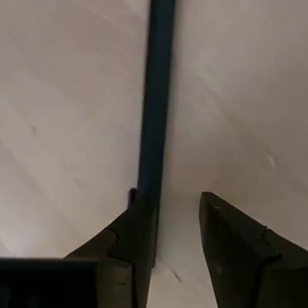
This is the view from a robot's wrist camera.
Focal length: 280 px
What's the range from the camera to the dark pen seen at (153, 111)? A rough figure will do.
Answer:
Roughly 10 centimetres.
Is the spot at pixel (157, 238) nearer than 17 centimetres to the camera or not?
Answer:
Yes.
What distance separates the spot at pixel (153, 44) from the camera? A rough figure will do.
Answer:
Roughly 10 centimetres.
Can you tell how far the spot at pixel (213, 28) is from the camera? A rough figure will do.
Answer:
Roughly 9 centimetres.
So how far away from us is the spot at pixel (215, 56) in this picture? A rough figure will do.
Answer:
Roughly 10 centimetres.
